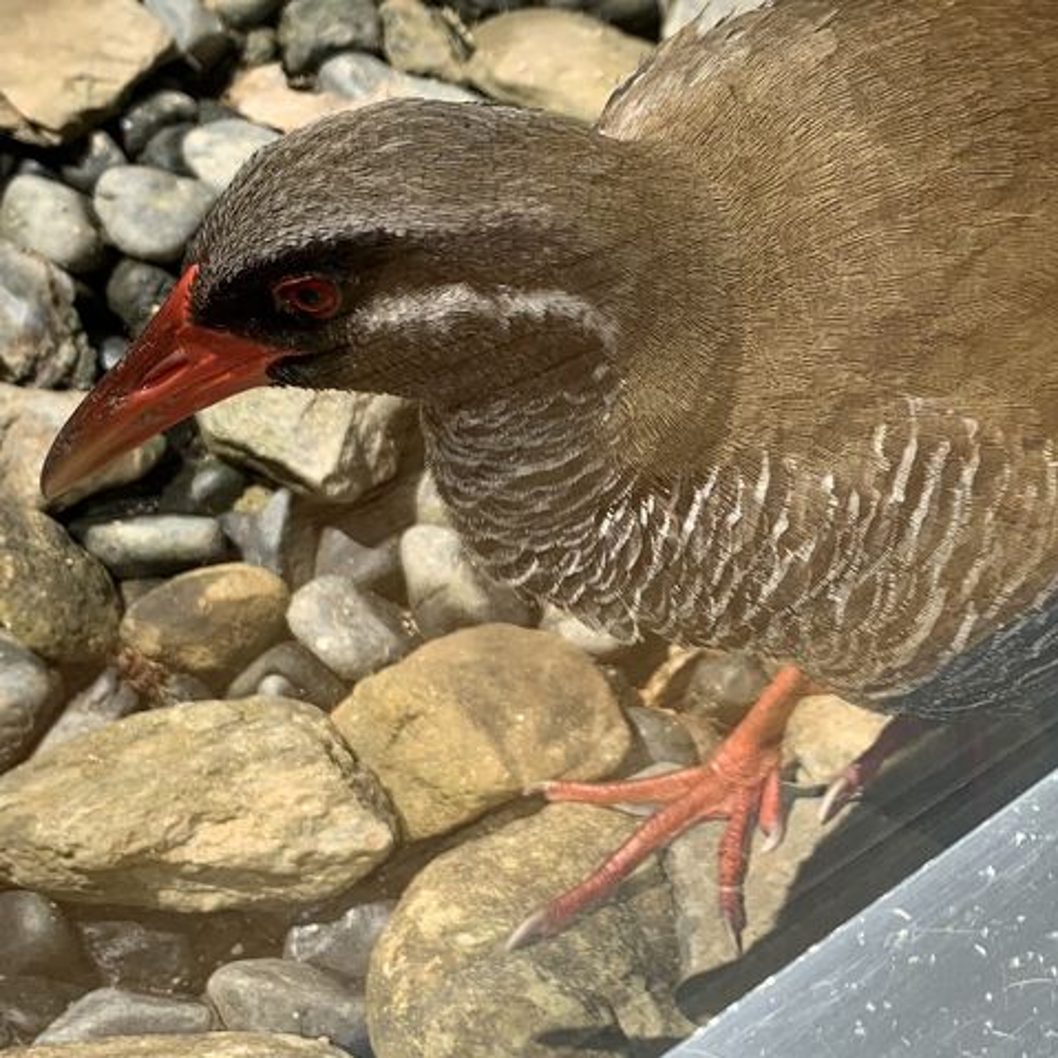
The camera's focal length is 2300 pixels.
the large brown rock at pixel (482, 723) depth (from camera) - 69.1 cm
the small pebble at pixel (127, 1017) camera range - 62.8 cm
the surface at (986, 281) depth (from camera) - 58.7 cm
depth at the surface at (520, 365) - 58.8 cm
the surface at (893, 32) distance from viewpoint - 62.9 cm
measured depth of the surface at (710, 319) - 58.6 cm
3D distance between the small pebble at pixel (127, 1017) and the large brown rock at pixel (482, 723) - 13.4 cm
